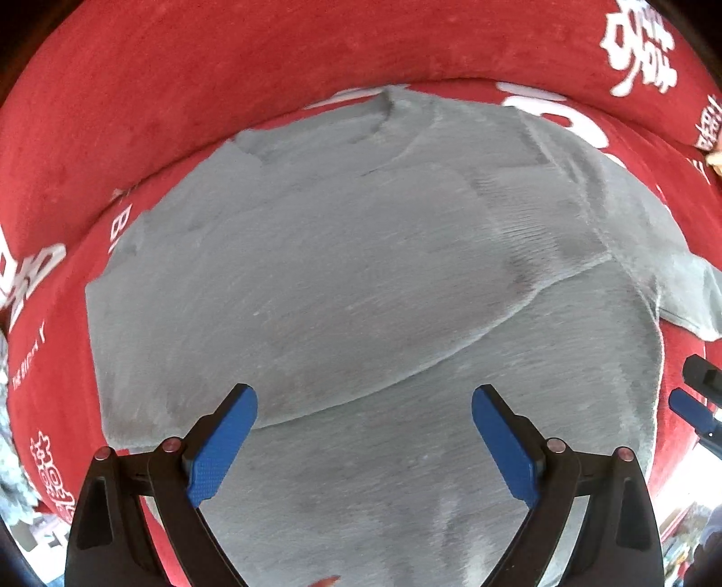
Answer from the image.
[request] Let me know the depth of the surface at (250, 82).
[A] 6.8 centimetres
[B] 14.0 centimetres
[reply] B
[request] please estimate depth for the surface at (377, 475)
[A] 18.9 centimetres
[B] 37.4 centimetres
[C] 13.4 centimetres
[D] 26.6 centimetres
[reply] C
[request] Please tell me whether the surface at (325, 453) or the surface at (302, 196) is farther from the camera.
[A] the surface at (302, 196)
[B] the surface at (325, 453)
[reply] A
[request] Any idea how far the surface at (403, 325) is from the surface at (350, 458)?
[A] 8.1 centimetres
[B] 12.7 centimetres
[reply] A
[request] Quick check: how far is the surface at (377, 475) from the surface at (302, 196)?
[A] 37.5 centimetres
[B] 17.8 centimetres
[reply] B
